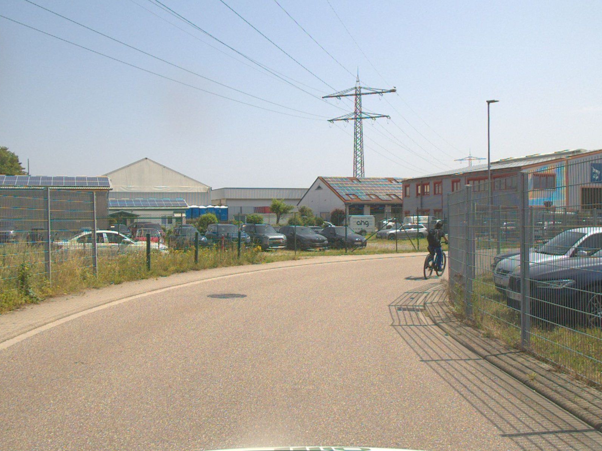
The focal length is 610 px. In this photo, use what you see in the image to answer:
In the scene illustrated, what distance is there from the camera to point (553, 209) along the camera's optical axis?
667 centimetres

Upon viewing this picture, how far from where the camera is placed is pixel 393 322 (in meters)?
9.87

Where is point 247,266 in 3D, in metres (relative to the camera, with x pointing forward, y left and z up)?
(20.18, 1.78, -1.30)

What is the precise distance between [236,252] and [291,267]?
90.5 inches

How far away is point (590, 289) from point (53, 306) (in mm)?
8683

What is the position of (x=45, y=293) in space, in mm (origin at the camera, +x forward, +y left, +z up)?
(11802, 5000, -1274)

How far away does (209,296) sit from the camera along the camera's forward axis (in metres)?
13.0

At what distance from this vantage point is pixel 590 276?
233 inches

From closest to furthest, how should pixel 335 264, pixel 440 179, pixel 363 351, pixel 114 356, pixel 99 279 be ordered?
1. pixel 114 356
2. pixel 363 351
3. pixel 99 279
4. pixel 335 264
5. pixel 440 179

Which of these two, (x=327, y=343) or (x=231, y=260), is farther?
(x=231, y=260)

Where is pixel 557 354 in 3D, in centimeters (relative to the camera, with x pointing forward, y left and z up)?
(679, -283, -137)

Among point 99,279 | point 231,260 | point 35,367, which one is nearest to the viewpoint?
point 35,367

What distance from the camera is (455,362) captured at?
6885mm

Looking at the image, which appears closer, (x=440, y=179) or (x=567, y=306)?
(x=567, y=306)

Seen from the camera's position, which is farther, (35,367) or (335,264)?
(335,264)

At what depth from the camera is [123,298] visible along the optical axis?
1216 cm

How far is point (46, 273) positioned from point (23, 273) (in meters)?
1.04

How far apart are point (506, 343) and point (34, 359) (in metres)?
5.73

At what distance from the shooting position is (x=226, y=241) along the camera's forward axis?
2200 centimetres

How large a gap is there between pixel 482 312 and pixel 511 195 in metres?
2.02

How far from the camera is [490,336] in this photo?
8.34 metres

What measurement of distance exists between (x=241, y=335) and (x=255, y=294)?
488cm

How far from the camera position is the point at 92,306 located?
10.9 meters
